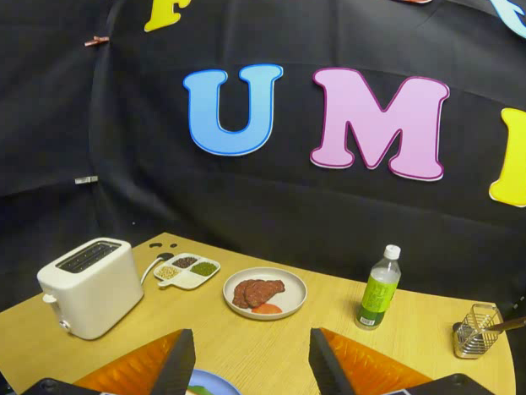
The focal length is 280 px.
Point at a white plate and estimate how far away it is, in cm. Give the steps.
Position in the image: (287, 300)
Edges: (223, 293), (306, 293)
Span in pixels = 306 - 223 = 83 px
Physical span ≈ 20.3 cm
Distance from the camera = focal length × physical span / span in pixels = 280 × 20.3 / 83 = 68.5 cm
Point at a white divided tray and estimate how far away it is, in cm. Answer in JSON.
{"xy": [186, 279], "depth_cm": 69.4}
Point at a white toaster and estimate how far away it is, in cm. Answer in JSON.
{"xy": [89, 279], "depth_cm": 42.6}
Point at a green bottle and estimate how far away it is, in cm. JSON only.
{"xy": [385, 273], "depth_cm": 47.5}
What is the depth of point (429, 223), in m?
0.631
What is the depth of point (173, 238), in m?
0.971
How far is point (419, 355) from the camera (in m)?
0.421
